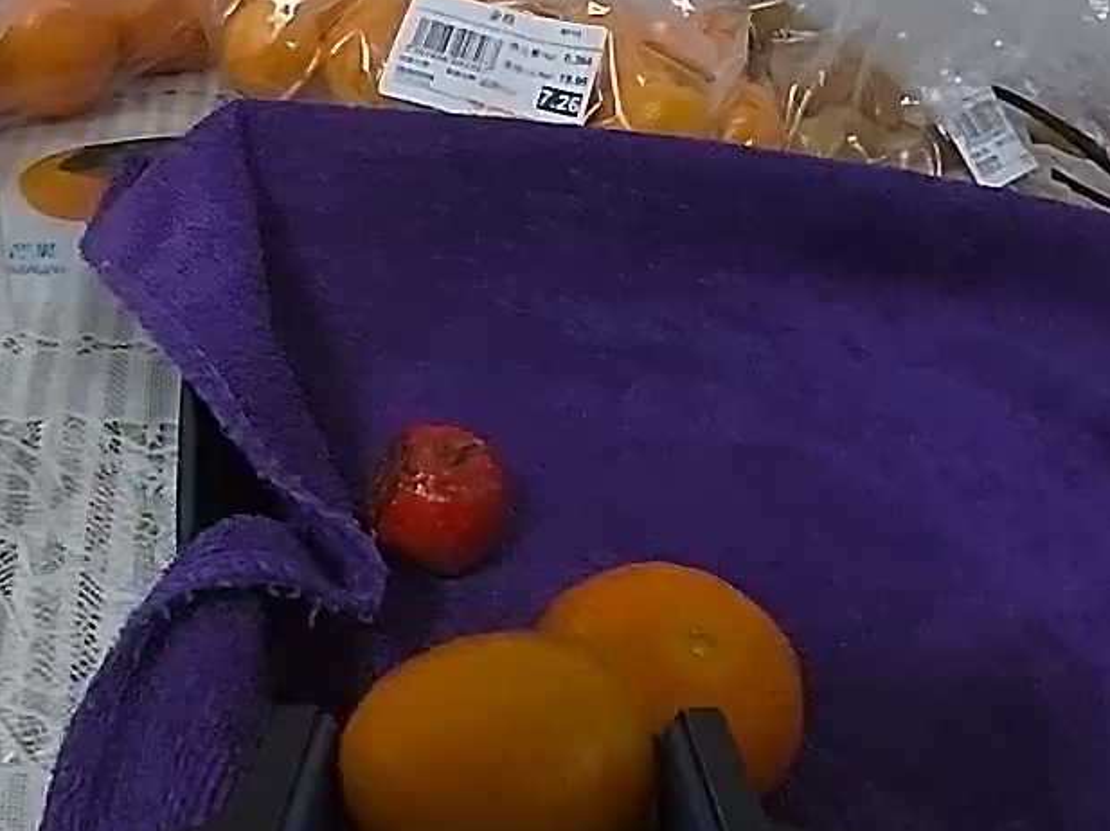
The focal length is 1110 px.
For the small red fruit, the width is 22mm.
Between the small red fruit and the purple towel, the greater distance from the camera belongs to the purple towel.
